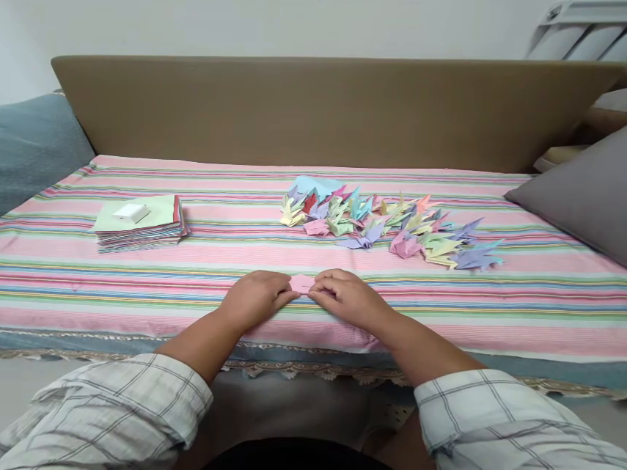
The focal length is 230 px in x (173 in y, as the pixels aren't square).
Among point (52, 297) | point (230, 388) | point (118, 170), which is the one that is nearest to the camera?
point (52, 297)

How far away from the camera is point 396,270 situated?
443 millimetres

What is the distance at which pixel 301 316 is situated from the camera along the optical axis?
0.341 m

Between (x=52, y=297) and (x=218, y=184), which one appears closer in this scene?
(x=52, y=297)

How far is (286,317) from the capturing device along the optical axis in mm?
338

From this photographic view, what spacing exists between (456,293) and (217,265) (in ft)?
1.277

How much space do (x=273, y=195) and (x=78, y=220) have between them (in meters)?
0.449

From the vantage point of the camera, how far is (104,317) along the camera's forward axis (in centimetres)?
30.2

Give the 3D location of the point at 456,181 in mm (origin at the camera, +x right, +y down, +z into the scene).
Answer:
(421, -215, 801)

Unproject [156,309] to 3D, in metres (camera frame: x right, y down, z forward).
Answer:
(-0.232, 0.148, 0.311)

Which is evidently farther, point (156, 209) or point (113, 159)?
point (113, 159)

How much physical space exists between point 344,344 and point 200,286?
24.5 centimetres

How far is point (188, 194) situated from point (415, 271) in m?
0.544

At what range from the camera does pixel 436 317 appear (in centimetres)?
37.7

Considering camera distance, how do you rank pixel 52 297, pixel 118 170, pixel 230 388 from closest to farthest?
1. pixel 52 297
2. pixel 230 388
3. pixel 118 170

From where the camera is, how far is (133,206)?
39.2 cm

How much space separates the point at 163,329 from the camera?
1.046 feet

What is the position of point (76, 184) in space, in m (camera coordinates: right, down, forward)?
(-0.680, -0.194, 0.568)

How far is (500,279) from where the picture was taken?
0.453 meters

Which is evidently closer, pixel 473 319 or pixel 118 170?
pixel 473 319

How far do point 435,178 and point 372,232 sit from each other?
0.456 metres

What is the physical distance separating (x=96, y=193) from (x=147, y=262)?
39.2 centimetres

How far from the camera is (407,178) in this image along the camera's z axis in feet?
2.540
